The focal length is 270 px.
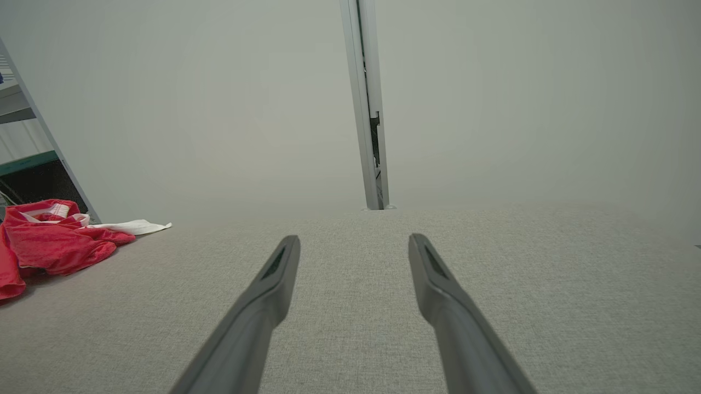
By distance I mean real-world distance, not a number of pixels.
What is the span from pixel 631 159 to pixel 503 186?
0.284 m

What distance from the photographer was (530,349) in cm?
20.0

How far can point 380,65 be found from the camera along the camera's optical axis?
1.997 feet

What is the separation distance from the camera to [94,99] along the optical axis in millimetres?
723

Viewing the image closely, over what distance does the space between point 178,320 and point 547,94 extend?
2.531 ft

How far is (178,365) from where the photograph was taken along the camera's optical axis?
230mm

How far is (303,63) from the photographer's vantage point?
62.7 centimetres

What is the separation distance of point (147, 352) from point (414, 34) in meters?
0.678

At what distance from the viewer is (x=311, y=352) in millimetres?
221

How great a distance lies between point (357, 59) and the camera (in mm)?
609

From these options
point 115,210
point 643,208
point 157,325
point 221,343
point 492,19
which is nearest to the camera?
point 221,343

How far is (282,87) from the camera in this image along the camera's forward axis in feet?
2.148

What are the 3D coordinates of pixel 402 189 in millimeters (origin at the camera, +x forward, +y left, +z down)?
(729, -143, -16)

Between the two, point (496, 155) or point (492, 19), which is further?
point (496, 155)

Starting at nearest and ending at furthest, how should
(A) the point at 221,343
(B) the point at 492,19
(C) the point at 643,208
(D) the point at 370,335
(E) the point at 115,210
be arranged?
1. (A) the point at 221,343
2. (D) the point at 370,335
3. (B) the point at 492,19
4. (C) the point at 643,208
5. (E) the point at 115,210

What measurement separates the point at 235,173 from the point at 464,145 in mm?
615

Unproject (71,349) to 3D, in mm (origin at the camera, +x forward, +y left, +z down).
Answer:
(269, 294, 163)

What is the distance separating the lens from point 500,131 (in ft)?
2.066

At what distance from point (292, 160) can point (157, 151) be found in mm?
403

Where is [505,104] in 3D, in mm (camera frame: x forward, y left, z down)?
(604, -353, -205)

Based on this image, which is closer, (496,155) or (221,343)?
(221,343)

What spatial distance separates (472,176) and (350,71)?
396 millimetres
